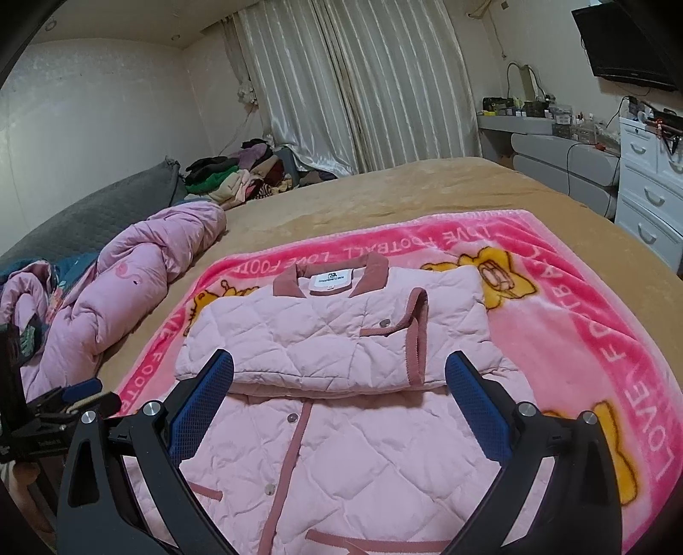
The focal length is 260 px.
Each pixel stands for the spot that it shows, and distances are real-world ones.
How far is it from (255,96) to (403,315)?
9.501 feet

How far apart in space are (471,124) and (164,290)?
2.956 m

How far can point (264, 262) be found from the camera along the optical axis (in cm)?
74.5

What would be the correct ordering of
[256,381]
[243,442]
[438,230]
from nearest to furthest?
[243,442]
[256,381]
[438,230]

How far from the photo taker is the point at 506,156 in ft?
6.932

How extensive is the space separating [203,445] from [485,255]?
1.959 feet

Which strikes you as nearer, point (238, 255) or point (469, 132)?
point (238, 255)

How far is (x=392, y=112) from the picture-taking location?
2202mm

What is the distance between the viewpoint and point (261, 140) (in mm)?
2445

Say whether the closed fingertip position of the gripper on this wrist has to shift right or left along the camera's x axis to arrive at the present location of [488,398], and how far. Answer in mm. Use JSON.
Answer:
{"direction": "right", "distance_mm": 50}

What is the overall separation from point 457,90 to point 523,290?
8.804 ft

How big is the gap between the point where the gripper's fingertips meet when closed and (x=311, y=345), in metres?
0.210

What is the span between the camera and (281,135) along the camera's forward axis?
242.9cm

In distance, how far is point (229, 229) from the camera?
4.380ft

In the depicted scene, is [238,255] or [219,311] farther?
[238,255]

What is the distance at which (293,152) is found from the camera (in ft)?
8.152

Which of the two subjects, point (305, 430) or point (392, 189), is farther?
point (392, 189)

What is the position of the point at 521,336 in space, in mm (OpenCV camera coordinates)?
(264, 81, 309)

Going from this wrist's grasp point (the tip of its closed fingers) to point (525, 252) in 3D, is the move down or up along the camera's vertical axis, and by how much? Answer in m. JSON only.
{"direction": "up", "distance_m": 0.095}

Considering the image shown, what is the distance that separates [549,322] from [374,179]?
4.060 ft

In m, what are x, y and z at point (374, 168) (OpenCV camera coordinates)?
(0.360, -1.156, 2.523)

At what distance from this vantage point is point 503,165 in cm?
215.1

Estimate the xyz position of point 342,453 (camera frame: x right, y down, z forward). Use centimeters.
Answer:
(0.3, 18.4, 23.6)

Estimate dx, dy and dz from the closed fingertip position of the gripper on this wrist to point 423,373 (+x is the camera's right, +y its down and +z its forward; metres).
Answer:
(0.094, 0.068, 0.145)

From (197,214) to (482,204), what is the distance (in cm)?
116.3

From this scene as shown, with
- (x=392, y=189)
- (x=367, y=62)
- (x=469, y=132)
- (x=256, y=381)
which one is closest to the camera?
(x=256, y=381)

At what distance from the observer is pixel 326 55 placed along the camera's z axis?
1.871 meters
